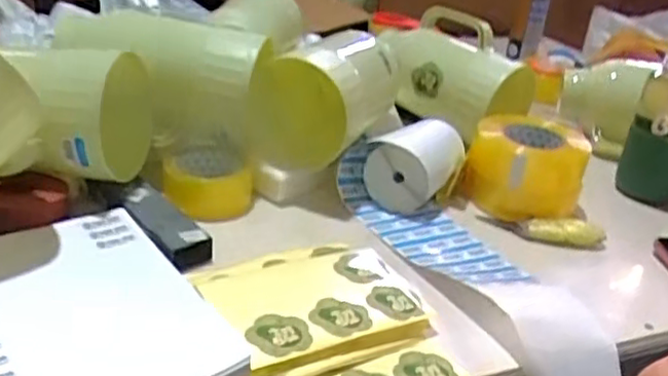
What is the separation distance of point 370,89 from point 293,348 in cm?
37.0

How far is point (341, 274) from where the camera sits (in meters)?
0.658

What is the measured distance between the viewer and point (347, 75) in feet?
2.641

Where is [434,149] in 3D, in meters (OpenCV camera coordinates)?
(0.121, -0.047, 0.841)

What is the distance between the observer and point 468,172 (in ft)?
2.814

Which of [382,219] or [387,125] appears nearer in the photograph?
[382,219]

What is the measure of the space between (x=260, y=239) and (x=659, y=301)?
523 mm

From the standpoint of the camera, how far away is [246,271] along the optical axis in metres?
0.665

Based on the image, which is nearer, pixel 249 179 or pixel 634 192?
pixel 249 179

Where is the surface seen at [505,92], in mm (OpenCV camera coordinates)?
(232, -129, 946)

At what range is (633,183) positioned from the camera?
916 mm

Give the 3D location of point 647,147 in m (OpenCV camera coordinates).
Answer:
(0.409, -0.053, 0.908)

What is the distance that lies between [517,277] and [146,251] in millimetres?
370

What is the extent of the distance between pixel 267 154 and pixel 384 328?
41.4 centimetres

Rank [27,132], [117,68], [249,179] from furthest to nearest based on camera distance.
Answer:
[249,179] > [117,68] > [27,132]

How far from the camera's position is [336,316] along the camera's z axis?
1.966 ft

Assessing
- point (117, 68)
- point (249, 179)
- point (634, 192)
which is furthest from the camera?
point (634, 192)

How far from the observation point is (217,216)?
0.794 m

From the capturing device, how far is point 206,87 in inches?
29.18

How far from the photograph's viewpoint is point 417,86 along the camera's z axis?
0.974 m

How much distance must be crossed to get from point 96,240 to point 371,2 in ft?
4.946

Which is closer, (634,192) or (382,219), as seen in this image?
(382,219)

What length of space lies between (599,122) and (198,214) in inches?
23.57
